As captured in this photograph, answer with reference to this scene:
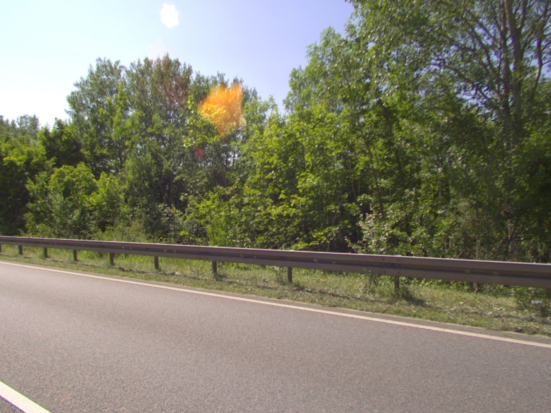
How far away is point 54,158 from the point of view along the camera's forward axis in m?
24.4

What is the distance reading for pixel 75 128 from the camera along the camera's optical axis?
27243mm

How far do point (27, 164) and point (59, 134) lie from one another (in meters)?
3.67

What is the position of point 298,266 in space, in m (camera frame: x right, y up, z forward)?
(0.38, -1.04, 7.49)

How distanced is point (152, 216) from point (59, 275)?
11070 millimetres

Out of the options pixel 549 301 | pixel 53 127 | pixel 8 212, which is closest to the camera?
pixel 549 301

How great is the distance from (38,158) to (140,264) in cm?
1674

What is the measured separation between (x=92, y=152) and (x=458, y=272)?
90.3 feet

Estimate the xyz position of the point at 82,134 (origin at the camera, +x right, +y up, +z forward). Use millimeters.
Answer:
(-14759, 5334, 30108)

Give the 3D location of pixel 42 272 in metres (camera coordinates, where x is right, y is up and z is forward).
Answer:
(-6.19, -1.71, 10.30)

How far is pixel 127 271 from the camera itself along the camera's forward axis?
32.8ft

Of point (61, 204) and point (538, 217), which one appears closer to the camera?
point (538, 217)

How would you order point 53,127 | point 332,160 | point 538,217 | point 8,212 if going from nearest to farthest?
point 538,217
point 332,160
point 8,212
point 53,127

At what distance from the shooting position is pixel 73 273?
10.2 metres

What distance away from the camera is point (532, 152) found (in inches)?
372

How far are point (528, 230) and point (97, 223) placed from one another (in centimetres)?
1832

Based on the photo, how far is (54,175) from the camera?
24.1 m

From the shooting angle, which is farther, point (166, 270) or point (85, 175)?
point (85, 175)

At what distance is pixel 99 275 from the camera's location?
977cm

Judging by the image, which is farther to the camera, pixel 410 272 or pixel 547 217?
pixel 547 217

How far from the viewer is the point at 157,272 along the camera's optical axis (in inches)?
385

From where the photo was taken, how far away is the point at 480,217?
30.8 feet

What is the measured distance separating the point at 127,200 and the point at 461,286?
18748mm
